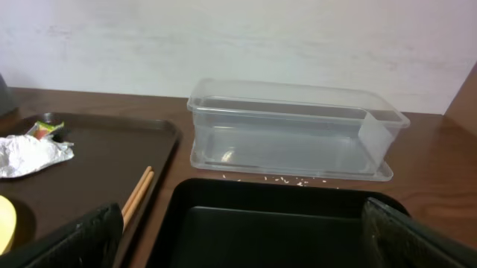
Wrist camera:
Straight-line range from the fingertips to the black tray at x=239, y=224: 21 centimeters.
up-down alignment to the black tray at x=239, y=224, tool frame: 15 centimeters down.
